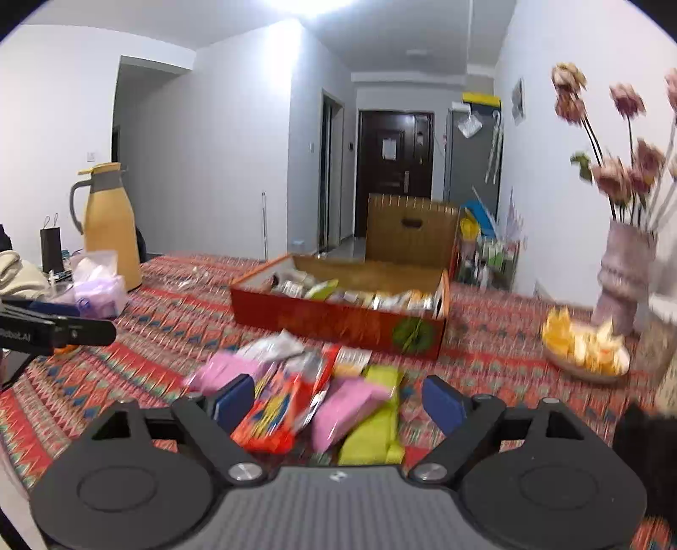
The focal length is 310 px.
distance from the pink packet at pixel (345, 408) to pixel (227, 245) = 3.26 meters
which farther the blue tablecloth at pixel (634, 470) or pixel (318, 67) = blue tablecloth not visible
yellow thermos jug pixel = (109, 223)
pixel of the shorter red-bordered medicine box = not in frame
